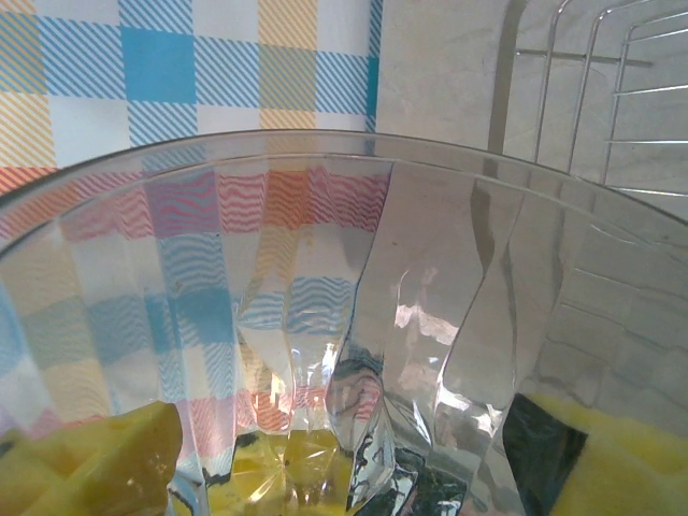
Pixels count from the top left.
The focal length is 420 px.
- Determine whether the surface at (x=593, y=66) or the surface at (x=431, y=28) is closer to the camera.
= surface at (x=593, y=66)
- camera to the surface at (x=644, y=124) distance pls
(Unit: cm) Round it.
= 28
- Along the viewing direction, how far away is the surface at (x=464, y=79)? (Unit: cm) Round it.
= 44
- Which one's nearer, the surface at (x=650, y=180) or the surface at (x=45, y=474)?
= surface at (x=45, y=474)
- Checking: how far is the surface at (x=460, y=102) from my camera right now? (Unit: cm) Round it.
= 45
